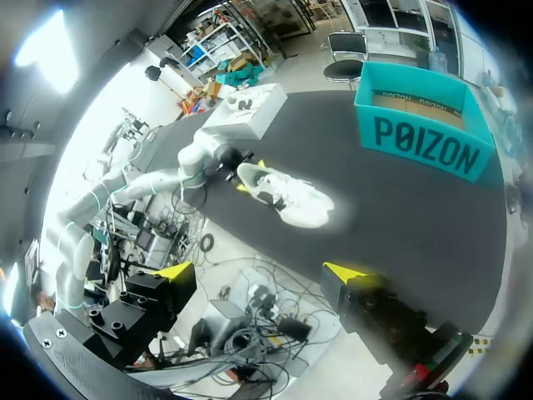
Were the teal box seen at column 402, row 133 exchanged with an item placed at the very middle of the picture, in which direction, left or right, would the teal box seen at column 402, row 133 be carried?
left

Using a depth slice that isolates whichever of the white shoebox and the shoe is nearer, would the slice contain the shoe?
yes

